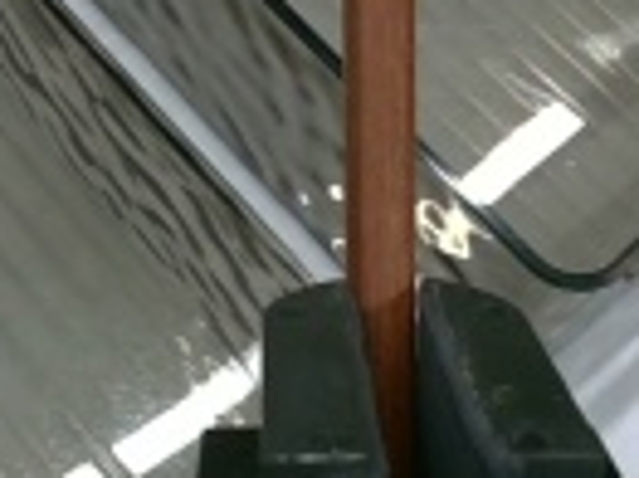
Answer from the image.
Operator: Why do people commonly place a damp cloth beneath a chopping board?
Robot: A damp cloth helps to prevent the board from slipping during use.
Operator: How much distance separates the camera from pixel (41, 280) in centimetres? Don't use digits.
Robot: Twenty-six centimetres.
Operator: For my depth test, please say which of pixel (270, 21) and the stick at (378, 7) is the farther object.
Robot: Pixel (270, 21).
Operator: how far between pixel (270, 21) and the stick at (378, 7)
(in centimetres) Don't use digits.
Robot: Twelve centimetres.
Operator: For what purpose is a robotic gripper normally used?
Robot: It is normally used to grasp, hold and move objects.
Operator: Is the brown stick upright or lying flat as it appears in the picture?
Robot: Upright.
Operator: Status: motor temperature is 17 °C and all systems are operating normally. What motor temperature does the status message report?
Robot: 17 °C.
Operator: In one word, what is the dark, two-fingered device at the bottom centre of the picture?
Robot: Gripper.
